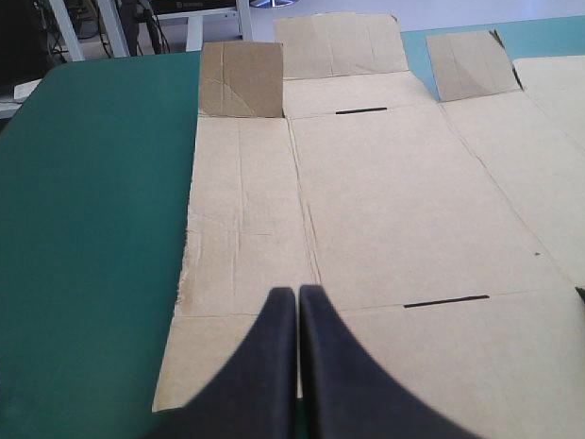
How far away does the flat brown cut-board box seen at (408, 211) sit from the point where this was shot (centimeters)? Looks like 38.1 centimeters.
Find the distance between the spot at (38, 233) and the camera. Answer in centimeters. Roughly 37.8 centimeters from the viewpoint.
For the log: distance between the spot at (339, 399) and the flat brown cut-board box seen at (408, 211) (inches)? ~12.7 inches
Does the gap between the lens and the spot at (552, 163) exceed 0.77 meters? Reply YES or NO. NO
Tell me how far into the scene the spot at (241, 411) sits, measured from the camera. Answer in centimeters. I'd estimate 6.8 centimeters.
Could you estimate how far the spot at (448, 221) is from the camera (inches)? I'd say 14.6 inches.
